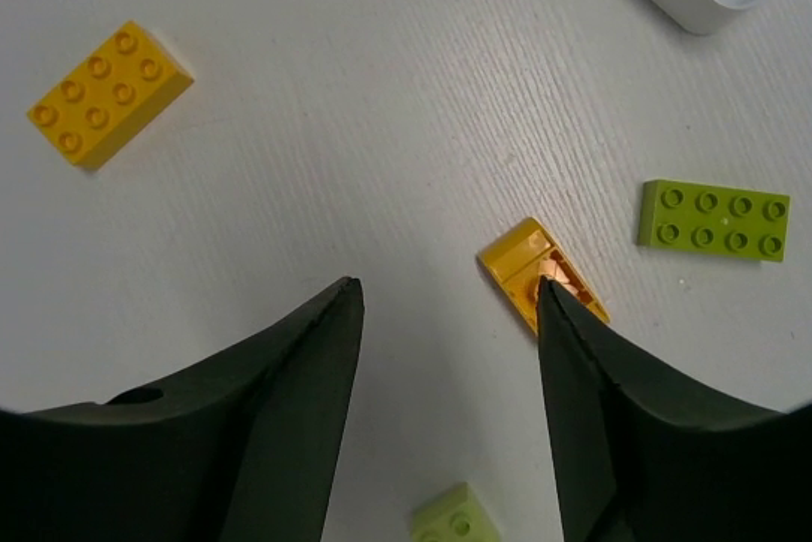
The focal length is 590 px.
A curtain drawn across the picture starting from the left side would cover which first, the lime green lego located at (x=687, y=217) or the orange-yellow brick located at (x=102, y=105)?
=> the orange-yellow brick
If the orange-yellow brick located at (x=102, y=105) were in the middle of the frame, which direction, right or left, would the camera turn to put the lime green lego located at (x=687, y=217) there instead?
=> right
